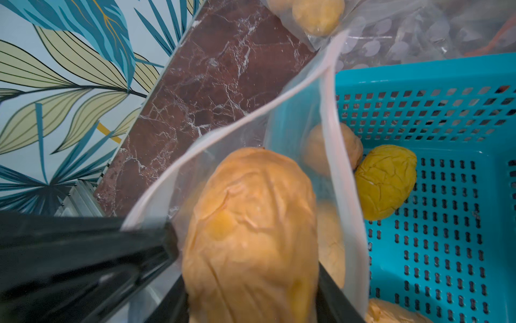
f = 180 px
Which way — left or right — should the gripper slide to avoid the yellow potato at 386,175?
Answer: Left.
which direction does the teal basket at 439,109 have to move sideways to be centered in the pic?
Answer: Left.
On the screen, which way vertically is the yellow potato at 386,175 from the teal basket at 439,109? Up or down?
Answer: Down.
